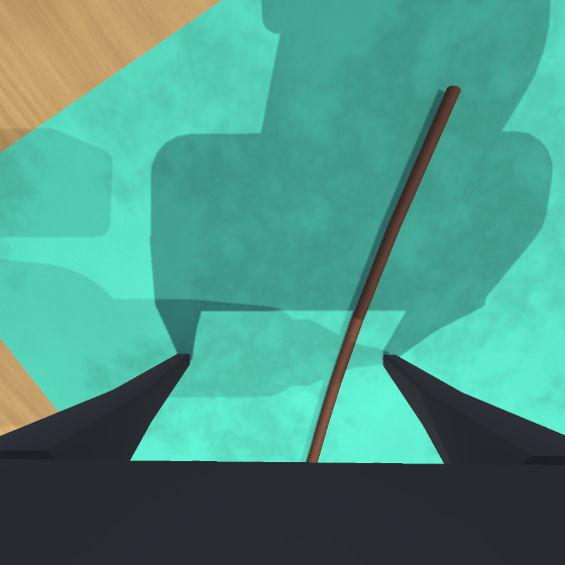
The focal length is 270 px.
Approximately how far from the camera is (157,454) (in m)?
0.15

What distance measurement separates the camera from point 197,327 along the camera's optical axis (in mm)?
136

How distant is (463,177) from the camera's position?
4.85 inches

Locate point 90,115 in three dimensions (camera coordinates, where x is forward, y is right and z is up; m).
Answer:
(0.120, -0.085, 0.074)

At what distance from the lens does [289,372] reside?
0.14 metres

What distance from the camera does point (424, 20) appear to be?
4.44 inches

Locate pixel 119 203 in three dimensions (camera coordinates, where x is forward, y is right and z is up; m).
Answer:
(0.126, -0.076, 0.037)

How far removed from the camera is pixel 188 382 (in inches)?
5.57

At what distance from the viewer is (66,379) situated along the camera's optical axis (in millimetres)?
142

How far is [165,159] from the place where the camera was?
0.403ft

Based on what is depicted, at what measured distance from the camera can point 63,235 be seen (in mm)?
129
